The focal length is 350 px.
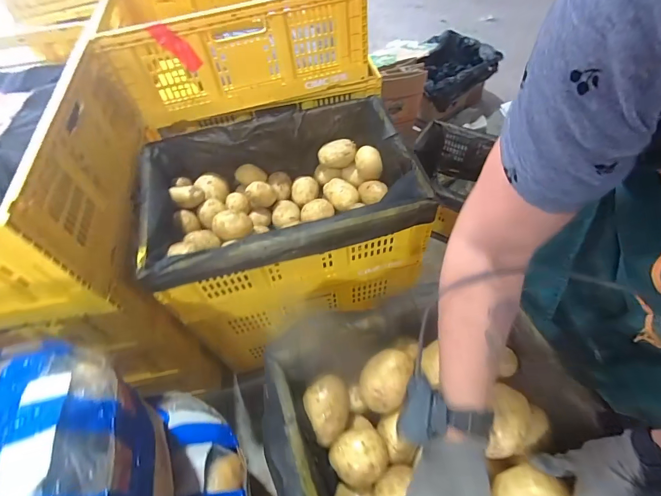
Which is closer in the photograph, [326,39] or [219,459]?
[219,459]

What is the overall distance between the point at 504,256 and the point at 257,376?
1.042 meters

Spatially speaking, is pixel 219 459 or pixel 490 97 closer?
pixel 219 459

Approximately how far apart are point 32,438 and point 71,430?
1.35 inches

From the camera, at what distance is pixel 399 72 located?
148.8 centimetres

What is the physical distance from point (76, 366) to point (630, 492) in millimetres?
700

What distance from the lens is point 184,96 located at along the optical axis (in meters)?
0.860

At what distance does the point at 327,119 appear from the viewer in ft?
3.051

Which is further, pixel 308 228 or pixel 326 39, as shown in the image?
pixel 326 39

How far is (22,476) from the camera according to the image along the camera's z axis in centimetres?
34.9

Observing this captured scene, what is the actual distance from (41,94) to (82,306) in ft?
1.335

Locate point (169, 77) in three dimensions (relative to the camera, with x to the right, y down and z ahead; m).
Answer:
(-0.376, -0.399, 0.820)

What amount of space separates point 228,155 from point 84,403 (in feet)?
2.174

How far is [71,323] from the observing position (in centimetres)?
69.1

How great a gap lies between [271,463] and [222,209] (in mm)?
590

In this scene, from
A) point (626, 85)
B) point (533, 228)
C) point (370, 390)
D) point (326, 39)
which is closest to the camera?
point (626, 85)

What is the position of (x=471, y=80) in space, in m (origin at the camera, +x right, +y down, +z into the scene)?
(0.689, -0.817, 1.716)

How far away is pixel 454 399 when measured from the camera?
370 millimetres

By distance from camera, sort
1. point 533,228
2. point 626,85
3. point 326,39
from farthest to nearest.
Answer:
point 326,39, point 533,228, point 626,85

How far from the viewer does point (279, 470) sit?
0.509 metres

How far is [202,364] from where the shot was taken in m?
1.010

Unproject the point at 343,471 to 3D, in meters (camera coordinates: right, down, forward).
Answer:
(0.019, 0.309, 0.485)

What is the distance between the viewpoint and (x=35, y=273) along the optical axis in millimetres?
541
